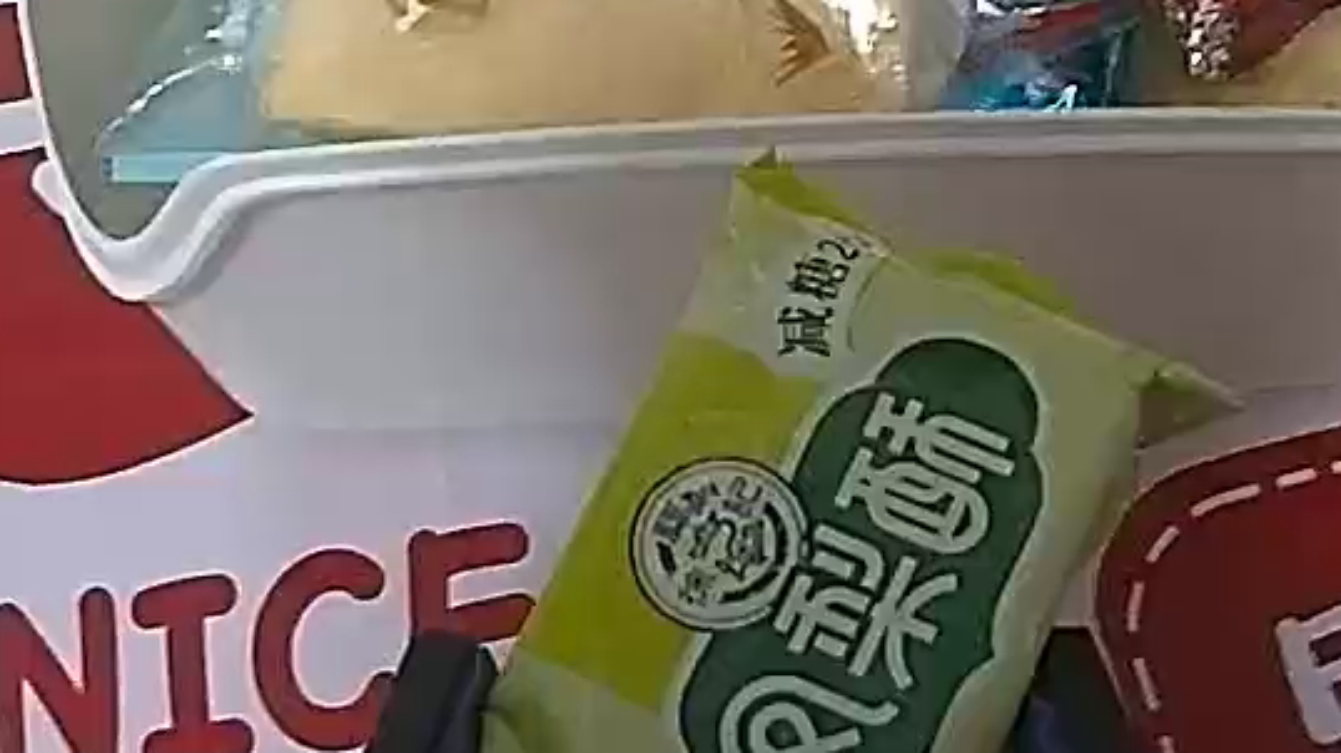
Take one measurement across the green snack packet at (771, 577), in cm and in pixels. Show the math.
Real size ≈ 3.5 cm
Endpoints: (592, 498), (1023, 690)
Size in pixels = √((1023 − 592)² + (690 − 498)²) = 472 px
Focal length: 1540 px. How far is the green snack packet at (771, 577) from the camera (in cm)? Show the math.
Distance = focal length × real size / size in pixels = 1540 × 3.5 / 472 = 11.4 cm
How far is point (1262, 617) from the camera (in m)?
0.230
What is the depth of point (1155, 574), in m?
0.234
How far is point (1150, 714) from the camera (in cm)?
22.2
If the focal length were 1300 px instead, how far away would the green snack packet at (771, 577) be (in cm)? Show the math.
Distance = focal length × real size / size in pixels = 1300 × 3.5 / 472 = 9.6 cm
